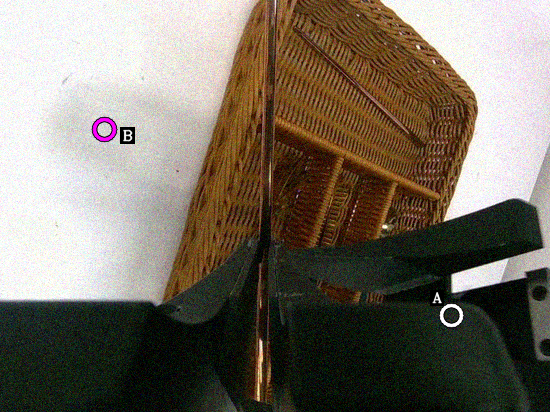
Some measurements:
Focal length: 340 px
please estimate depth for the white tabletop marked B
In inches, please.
9.6
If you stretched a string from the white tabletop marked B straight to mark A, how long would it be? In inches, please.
10.4
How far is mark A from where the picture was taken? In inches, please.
1.3
